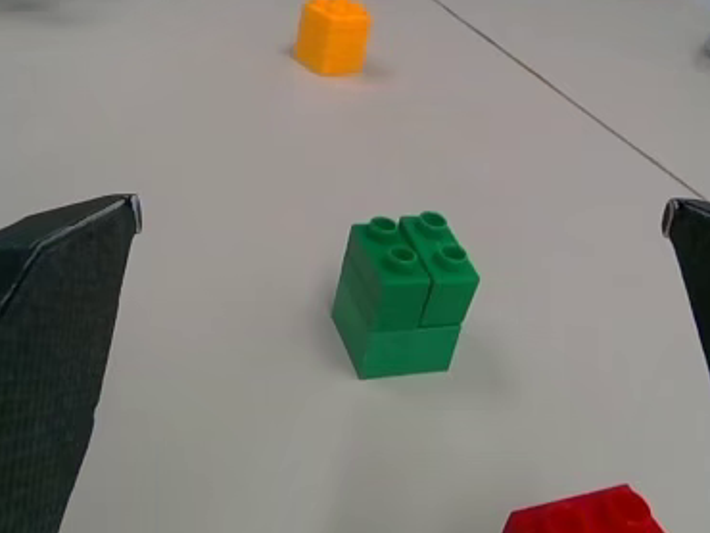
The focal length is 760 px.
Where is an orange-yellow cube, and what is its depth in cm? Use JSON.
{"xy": [334, 29], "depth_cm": 43.6}
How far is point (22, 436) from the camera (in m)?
0.067
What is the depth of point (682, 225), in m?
0.097
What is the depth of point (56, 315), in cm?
7.5
